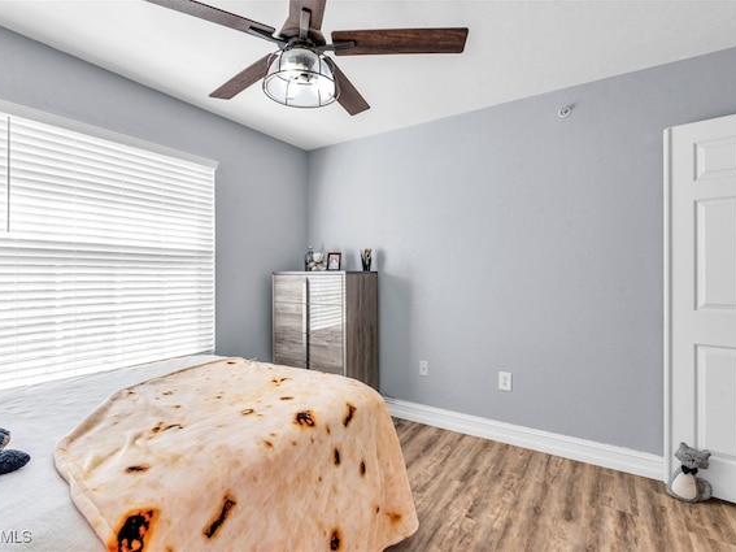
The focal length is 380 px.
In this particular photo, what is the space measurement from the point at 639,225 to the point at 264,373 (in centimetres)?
239

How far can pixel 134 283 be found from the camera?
251cm

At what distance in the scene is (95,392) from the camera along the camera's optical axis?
1.66 meters

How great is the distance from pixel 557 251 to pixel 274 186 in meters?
2.42

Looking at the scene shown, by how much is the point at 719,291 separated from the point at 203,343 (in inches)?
131

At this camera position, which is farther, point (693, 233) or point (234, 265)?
point (234, 265)

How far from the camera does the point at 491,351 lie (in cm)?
290

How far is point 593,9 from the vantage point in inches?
72.9

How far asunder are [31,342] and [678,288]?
361 centimetres

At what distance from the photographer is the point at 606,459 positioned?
8.13 feet

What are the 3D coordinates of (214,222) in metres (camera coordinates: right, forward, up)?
(-1.23, 3.02, 0.43)

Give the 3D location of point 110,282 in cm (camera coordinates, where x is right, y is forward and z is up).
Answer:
(-164, 238, -4)

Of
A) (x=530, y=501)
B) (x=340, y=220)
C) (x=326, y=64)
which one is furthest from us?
(x=340, y=220)

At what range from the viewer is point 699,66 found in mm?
2244

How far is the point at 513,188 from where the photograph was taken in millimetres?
2808

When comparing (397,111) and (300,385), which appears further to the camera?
(397,111)

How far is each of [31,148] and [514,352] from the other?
3254mm

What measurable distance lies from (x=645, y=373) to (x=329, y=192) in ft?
9.37

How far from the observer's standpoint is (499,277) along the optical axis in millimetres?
2865

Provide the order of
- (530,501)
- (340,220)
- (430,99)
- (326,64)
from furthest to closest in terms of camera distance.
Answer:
1. (340,220)
2. (430,99)
3. (530,501)
4. (326,64)

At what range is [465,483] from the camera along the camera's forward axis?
2247mm

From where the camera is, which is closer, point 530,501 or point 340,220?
point 530,501

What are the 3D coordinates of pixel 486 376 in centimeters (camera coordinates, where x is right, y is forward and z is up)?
(89, 292, -76)
